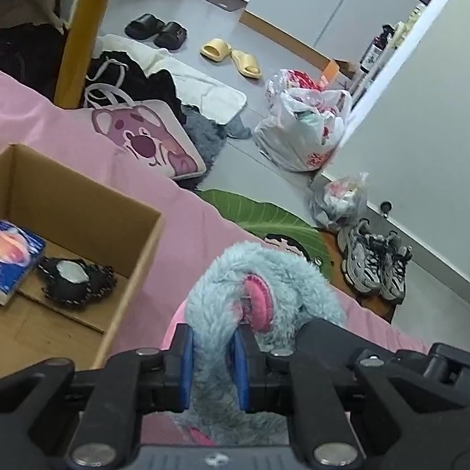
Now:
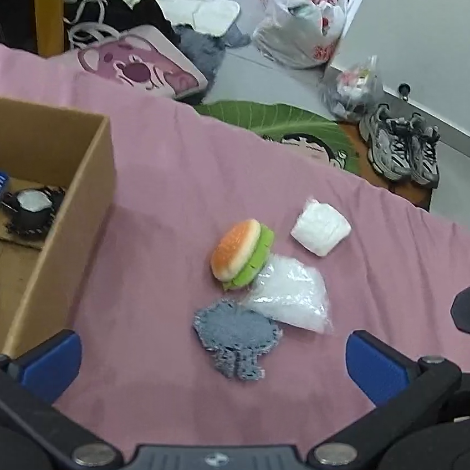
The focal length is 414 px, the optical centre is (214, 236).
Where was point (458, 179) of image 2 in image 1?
[422, 297]
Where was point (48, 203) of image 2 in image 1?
[85, 277]
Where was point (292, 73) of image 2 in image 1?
[284, 174]
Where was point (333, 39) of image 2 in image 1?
[330, 148]
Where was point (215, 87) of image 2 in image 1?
[211, 175]
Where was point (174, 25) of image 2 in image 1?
[183, 105]
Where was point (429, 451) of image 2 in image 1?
on the gripper
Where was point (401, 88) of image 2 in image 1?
[383, 205]
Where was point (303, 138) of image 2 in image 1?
[284, 239]
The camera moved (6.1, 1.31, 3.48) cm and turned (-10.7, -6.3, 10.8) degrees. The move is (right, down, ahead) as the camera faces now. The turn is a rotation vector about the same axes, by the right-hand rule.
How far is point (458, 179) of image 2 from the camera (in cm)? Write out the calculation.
In image 1: (422, 297)
Lens distortion: too large to triangulate
Depth ≈ 113.8 cm
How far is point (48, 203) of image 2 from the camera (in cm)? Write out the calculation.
In image 1: (85, 277)
Lens distortion: too large to triangulate
Depth ≈ 30.1 cm
